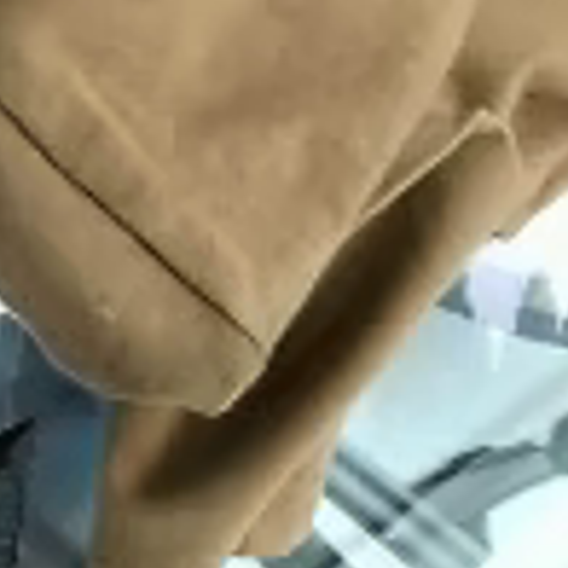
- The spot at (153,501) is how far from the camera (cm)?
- 30.5 centimeters
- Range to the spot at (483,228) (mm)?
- 336 millimeters
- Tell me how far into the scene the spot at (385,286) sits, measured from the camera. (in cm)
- 32.3 centimeters
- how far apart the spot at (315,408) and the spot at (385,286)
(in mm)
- 32 millimeters
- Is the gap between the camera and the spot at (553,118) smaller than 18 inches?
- Yes
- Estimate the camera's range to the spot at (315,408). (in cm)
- 32.0 centimeters
